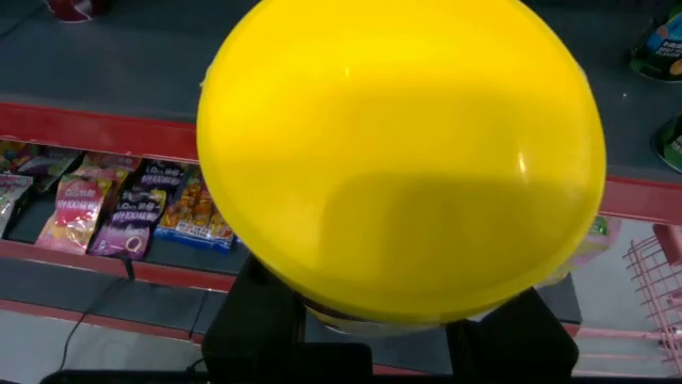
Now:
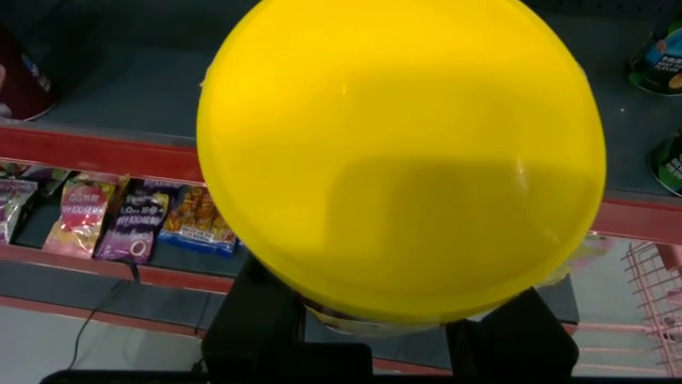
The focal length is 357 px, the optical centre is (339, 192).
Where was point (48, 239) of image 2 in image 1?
[41, 234]
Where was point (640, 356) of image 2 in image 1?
[642, 363]
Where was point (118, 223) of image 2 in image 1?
[114, 219]
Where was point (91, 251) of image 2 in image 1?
[85, 246]
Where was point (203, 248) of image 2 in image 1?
[199, 243]
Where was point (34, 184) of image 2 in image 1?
[30, 178]
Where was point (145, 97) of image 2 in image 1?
[146, 77]
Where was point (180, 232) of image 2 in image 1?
[177, 227]
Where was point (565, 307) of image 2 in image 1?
[566, 307]
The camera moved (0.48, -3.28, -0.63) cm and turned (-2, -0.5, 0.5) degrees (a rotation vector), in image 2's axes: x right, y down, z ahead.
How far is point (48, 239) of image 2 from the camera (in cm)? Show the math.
Same point in image 1: (41, 234)
Lens distortion: small
Corrected for the turn = (41, 234) rotated by (2, 0.5, -0.5) degrees = (48, 224)
Disparity in y = 224 - 239 = -15 px
Pixels from centre = 224 - 192 = 32 px
Depth = (focal length * move down - pixels from centre * move ahead) / disparity = (357 * (-3.28) - 32 * (-0.63)) / (-15) = (-1170.96 - (-20.16)) / (-15) = -1150.8 / (-15) = 76.7 cm
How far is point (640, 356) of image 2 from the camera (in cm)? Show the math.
Same point in image 1: (642, 363)
Lens distortion: small
Corrected for the turn = (642, 363) rotated by (2, 0.5, -0.5) degrees = (644, 347)
Disparity in y = 347 - 356 = -9 px, too small to triangulate
Depth by eye: about 107.8 cm
